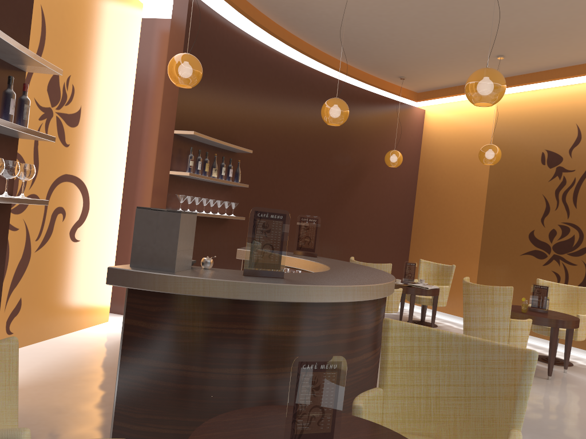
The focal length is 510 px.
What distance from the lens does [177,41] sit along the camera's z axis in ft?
18.2

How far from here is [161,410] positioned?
2754 mm

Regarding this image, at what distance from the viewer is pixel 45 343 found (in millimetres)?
4892

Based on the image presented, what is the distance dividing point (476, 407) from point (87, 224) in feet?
14.4

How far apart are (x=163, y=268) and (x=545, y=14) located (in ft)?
16.8

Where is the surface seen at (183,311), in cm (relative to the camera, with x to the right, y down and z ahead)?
(-59, 50, 276)

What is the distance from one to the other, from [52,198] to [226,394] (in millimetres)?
3077

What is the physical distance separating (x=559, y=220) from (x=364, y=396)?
6234mm

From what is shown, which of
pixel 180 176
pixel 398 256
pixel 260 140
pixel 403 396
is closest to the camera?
pixel 403 396

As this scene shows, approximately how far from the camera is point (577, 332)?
6.24 meters

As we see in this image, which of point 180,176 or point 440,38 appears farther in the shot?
point 440,38

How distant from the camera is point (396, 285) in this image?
7201 millimetres

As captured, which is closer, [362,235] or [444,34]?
[444,34]

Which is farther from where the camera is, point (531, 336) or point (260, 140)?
point (531, 336)

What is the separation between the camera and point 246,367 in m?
2.82

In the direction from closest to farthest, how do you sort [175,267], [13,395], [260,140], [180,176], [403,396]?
[13,395], [403,396], [175,267], [180,176], [260,140]

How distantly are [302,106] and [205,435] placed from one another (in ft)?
21.2

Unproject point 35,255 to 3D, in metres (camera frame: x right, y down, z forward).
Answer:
(-2.40, 0.33, 4.74)

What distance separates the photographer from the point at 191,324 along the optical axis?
109 inches

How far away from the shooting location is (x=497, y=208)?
8.27 m

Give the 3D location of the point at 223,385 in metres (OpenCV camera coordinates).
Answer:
(-0.38, 0.91, 2.79)

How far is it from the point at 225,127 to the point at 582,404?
492 cm

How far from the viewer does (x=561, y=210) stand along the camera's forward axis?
7.43m
